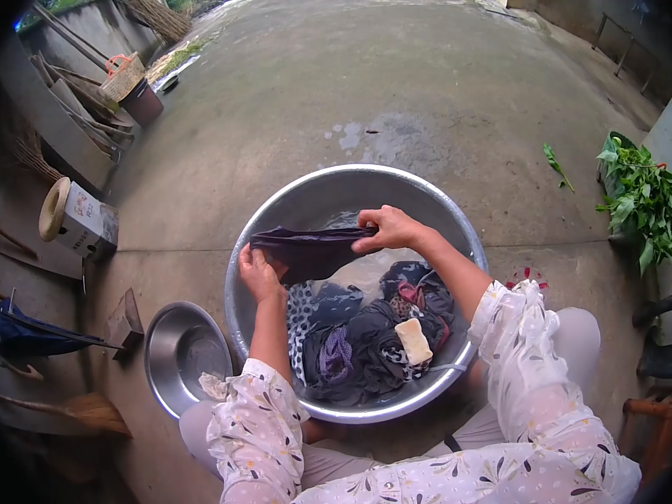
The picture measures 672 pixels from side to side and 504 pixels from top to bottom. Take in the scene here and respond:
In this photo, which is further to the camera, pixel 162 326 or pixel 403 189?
pixel 162 326

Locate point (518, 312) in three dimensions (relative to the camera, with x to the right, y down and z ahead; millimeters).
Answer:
(234, 83, 268)

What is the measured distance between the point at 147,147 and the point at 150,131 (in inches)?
9.79

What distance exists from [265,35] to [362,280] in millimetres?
2581

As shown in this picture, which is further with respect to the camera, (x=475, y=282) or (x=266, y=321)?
(x=266, y=321)

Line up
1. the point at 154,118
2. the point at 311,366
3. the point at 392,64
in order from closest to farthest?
1. the point at 311,366
2. the point at 392,64
3. the point at 154,118

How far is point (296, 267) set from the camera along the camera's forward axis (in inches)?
21.08

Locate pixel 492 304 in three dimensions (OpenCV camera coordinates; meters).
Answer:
(0.209, 0.075, 0.299)

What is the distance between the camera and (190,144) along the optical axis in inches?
50.52

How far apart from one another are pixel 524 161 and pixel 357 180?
2.571 ft

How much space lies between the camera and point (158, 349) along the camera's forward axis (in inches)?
29.21

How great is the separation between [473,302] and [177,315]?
0.886m

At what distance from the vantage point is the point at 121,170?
150.7 centimetres

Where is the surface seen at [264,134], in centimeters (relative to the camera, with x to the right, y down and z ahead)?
(-35.2, -55.6, 111.6)

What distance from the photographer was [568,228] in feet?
2.356

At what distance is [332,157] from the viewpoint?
38.96 inches

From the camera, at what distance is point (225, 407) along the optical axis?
318mm

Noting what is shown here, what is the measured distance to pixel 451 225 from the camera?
2.002 ft

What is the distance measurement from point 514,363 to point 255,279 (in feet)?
1.319

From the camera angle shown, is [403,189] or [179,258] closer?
[403,189]

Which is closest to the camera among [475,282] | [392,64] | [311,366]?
[475,282]

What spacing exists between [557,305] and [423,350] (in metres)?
0.570

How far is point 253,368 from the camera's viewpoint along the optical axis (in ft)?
1.088
